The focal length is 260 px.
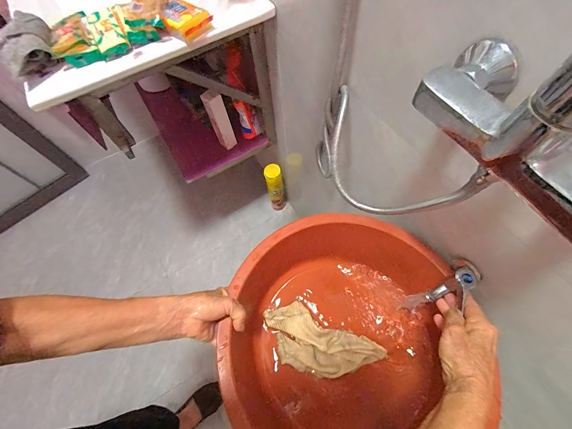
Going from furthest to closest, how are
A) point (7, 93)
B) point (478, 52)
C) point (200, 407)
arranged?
1. point (7, 93)
2. point (200, 407)
3. point (478, 52)

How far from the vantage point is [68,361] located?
1003 mm

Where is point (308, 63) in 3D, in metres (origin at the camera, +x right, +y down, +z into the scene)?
(0.060, -0.398, 0.697)

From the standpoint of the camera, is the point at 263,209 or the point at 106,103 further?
the point at 263,209

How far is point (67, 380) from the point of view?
967mm

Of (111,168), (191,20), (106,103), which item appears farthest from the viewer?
(111,168)

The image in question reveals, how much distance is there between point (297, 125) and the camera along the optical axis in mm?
897

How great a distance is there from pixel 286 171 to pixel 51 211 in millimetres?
1201

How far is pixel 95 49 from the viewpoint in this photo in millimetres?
451

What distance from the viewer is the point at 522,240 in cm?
31.9

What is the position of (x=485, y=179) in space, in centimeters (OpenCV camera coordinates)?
(18.5, -3.3, 24.6)

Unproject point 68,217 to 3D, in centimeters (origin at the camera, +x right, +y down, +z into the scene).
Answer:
(-106.4, 1.5, 129.1)

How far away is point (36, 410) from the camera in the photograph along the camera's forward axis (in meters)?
0.907

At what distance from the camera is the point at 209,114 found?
30.13 inches

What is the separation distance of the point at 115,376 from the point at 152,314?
2.936 ft

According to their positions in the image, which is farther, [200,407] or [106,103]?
[200,407]

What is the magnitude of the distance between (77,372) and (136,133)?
1147mm

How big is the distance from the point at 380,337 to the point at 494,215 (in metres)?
0.289

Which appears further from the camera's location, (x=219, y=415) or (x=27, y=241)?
(x=27, y=241)

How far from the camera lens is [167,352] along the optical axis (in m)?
0.992

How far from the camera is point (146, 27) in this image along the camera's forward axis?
0.463 meters

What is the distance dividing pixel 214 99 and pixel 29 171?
1.060 metres

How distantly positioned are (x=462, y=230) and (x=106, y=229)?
1.404 m
